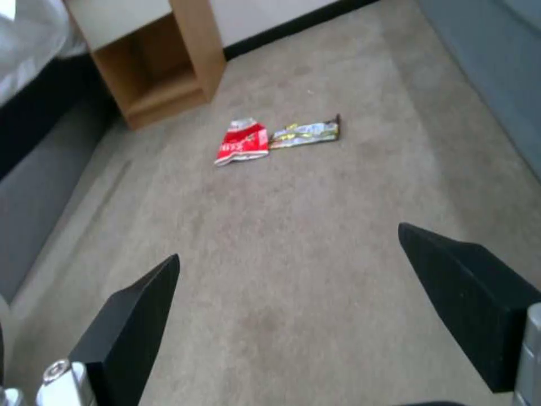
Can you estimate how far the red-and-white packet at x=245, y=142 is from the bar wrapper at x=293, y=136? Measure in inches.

Around 5.4 inches.

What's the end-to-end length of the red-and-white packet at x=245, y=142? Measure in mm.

Around 140 millimetres.

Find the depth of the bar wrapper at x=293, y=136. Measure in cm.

Around 74.2 centimetres.

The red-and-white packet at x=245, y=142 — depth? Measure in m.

Around 0.775 metres.

